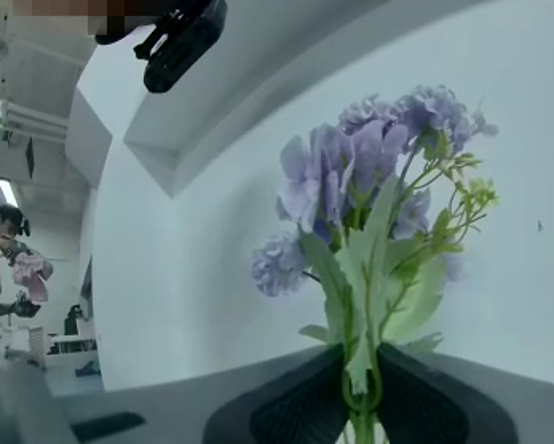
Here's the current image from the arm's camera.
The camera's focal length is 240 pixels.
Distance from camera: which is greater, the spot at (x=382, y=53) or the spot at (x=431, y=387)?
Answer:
the spot at (x=382, y=53)
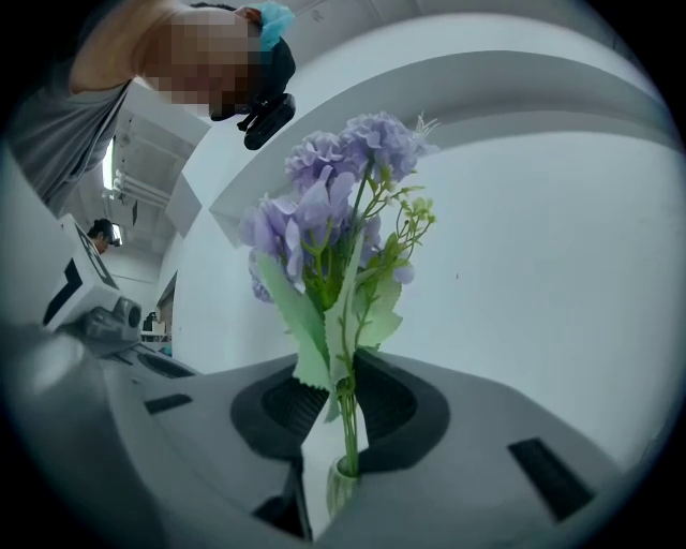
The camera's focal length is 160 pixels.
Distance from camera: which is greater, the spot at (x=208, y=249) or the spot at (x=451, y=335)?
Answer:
the spot at (x=208, y=249)
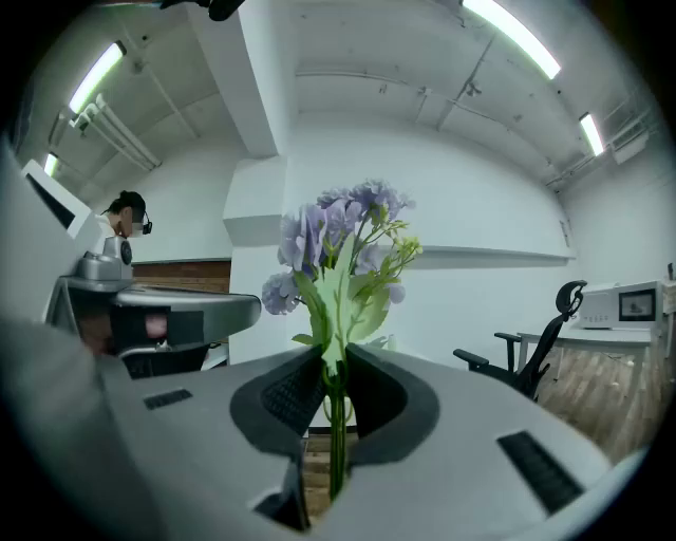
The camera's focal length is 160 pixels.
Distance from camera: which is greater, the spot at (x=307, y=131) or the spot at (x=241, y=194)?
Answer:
the spot at (x=307, y=131)
